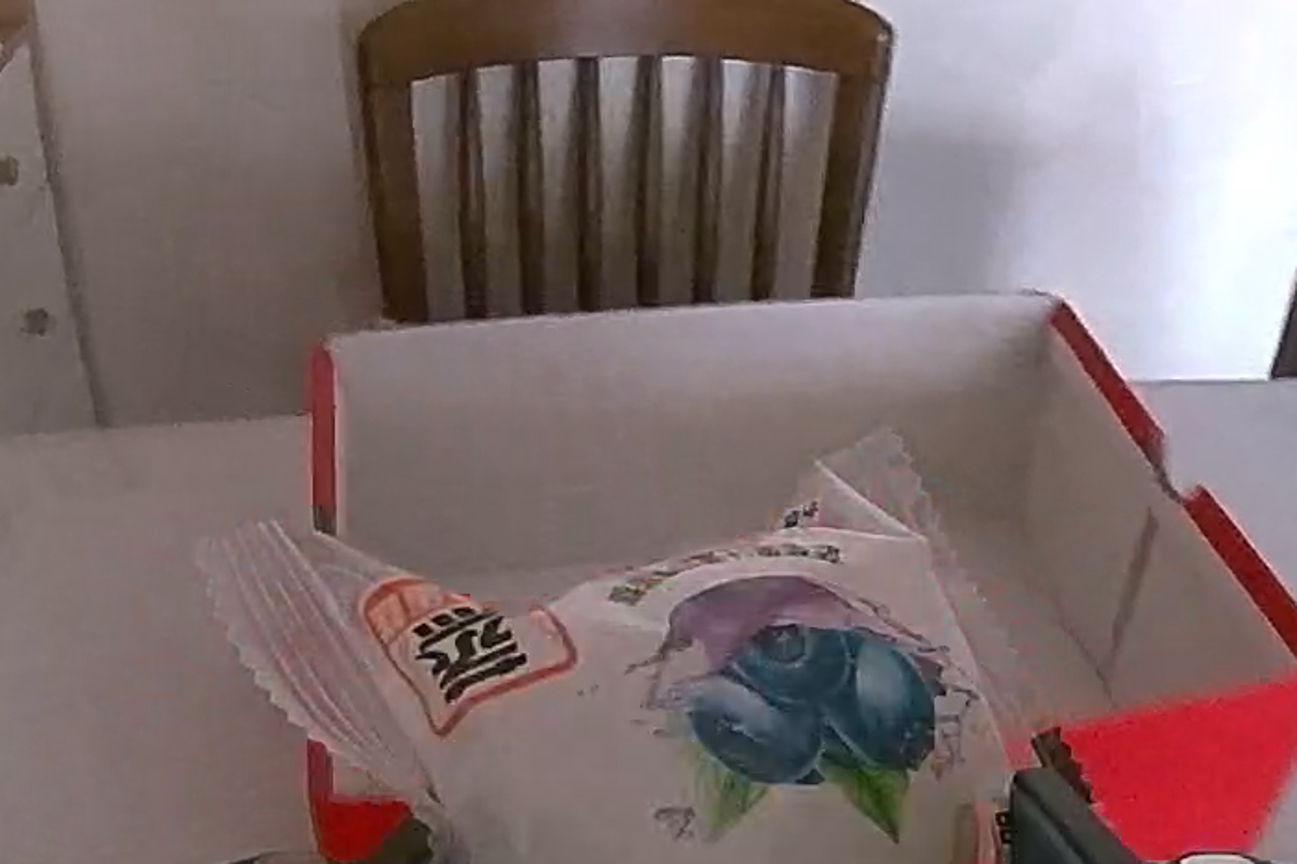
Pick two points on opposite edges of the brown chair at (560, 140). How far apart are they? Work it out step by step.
Real size ≈ 44.4 cm
Edges: (361, 154), (882, 120)
Size in pixels = √((882 − 361)² + (154 − 120)²) = 522 px
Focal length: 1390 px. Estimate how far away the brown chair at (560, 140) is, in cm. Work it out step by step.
Depth = focal length × real size ÷ size in pixels = 1390 × 44.4 ÷ 522 = 118.2 cm
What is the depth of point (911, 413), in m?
0.53
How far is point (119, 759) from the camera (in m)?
0.44
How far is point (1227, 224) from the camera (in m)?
1.43
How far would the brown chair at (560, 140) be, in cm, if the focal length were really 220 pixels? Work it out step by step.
Depth = focal length × real size ÷ size in pixels = 220 × 44.4 ÷ 522 = 18.7 cm
